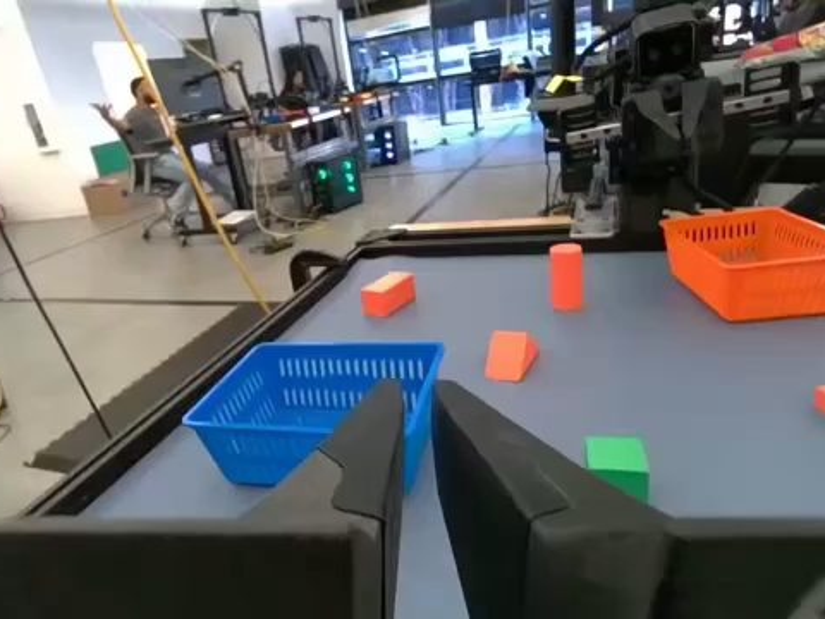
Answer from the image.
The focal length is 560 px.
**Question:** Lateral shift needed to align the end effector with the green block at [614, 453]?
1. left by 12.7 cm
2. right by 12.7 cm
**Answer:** 2.

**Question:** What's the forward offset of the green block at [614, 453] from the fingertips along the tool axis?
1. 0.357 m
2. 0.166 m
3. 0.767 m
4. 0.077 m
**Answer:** 2.

